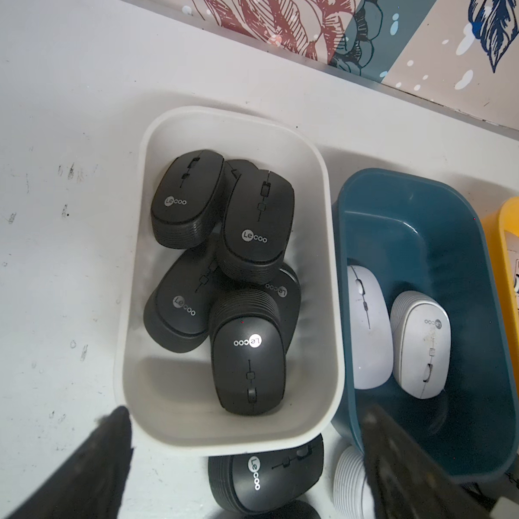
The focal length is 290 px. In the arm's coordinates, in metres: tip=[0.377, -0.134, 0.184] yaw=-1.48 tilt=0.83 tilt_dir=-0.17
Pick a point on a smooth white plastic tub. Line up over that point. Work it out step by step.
Smooth white plastic tub: pixel (164, 388)
Spot straight below the gripper: (190, 381)
Gap right in the picture ≈ -0.020 m
Gap up in the picture ≈ -0.004 m
Picture right, in the arm's axes = (cos(yaw), sin(yaw)) = (cos(-1.48), sin(-1.48)) = (0.091, -0.996)
Picture up, in the arm's axes = (-sin(yaw), cos(yaw)) = (0.996, 0.091)
Move = gap right × picture right + gap up × picture up = -0.020 × (0.091, -0.996) + (-0.004) × (0.996, 0.091) = (-0.006, 0.020) m
New position = tip + move = (0.377, -0.134) + (-0.006, 0.020) = (0.371, -0.114) m
Length of the move = √((-0.006)² + 0.020²) = 0.021 m
Lined up to begin with (within 0.02 m)? 0.021 ≥ 0.02, so no
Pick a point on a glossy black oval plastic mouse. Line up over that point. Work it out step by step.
Glossy black oval plastic mouse: pixel (257, 224)
Spot straight below the gripper: (190, 381)
Gap right in the picture ≈ 0.041 m
Gap up in the picture ≈ 0.115 m
Picture right, in the arm's axes = (cos(yaw), sin(yaw)) = (cos(-1.48), sin(-1.48)) = (0.091, -0.996)
Picture up, in the arm's axes = (-sin(yaw), cos(yaw)) = (0.996, 0.091)
Move = gap right × picture right + gap up × picture up = 0.041 × (0.091, -0.996) + 0.115 × (0.996, 0.091) = (0.118, -0.030) m
New position = tip + move = (0.377, -0.134) + (0.118, -0.030) = (0.495, -0.164) m
Length of the move = √(0.118² + (-0.030)²) = 0.122 m
Lined up to begin with (within 0.02 m)? 0.122 ≥ 0.02, so no
